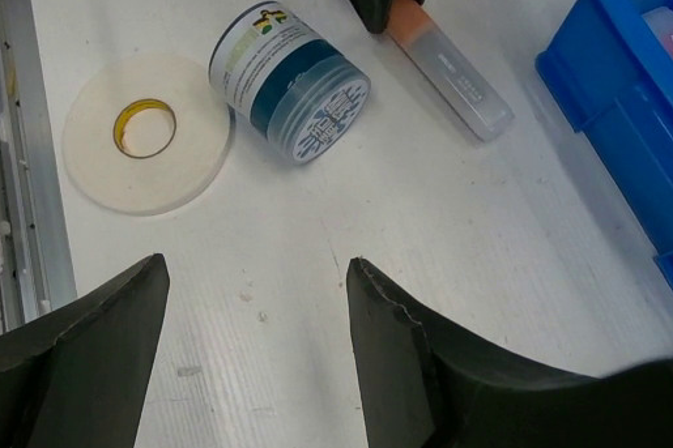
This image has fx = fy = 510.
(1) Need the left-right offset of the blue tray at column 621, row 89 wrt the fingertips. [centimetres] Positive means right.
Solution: 17.4
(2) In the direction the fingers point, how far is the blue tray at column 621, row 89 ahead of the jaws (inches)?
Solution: 4.9
